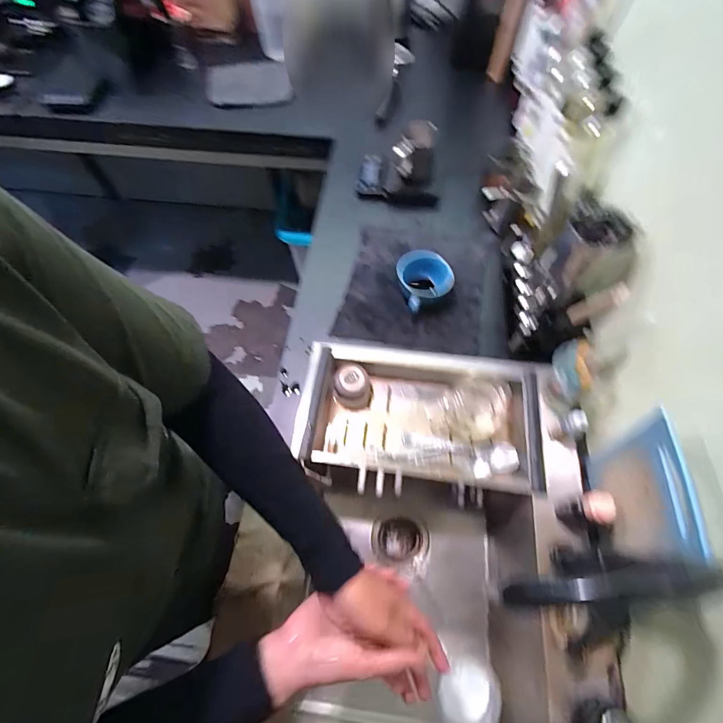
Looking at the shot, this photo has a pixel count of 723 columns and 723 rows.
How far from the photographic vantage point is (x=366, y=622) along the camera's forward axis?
1.250 feet

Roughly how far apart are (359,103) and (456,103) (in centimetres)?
34.2

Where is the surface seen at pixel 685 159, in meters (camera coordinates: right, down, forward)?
(0.476, -0.298, 0.541)

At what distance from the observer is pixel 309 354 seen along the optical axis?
667 mm

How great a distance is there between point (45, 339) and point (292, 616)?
1.198ft

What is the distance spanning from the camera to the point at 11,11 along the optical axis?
3.395ft

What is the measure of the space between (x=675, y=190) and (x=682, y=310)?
0.664 ft

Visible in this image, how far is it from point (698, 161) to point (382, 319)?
1.715 feet

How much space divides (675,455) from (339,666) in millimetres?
392

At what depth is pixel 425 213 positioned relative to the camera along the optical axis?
914 millimetres

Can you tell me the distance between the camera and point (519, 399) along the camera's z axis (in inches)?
27.05

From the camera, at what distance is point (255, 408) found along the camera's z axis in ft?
1.287

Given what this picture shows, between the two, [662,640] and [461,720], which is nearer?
[662,640]

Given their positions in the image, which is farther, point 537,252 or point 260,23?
point 260,23

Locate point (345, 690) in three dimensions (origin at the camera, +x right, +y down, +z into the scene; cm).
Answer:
(-2.6, 53.7, 60.0)

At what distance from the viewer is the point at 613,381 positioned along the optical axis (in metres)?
0.547

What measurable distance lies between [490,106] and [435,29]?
1.008ft

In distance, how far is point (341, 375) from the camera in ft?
2.124

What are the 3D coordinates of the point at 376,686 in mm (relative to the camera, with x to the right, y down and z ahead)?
(25, 532, 602)

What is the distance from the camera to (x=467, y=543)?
70.8 centimetres

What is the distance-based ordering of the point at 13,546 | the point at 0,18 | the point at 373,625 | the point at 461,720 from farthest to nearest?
the point at 0,18 → the point at 461,720 → the point at 373,625 → the point at 13,546

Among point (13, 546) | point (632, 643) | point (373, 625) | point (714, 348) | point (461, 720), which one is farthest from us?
point (714, 348)

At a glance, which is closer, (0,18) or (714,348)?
(714,348)
